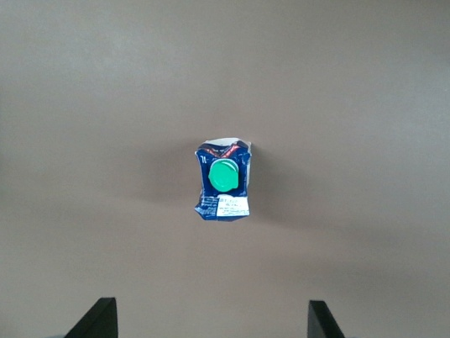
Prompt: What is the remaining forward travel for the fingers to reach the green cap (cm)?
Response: 18.2 centimeters

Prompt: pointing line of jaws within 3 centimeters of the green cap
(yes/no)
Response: no

